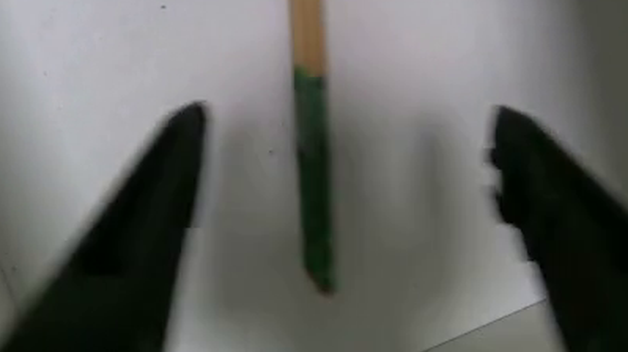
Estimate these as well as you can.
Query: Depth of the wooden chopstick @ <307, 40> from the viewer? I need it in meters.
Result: Around 0.179 meters.
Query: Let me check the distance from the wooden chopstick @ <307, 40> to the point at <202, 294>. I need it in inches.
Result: approx 4.0 inches
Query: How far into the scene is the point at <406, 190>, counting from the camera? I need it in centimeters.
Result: Around 19.6 centimeters.
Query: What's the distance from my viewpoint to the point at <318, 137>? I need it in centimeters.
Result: Roughly 18.4 centimeters.
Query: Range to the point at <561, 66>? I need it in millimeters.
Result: It's 197 millimeters away.
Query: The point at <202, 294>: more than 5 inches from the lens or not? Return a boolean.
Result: True
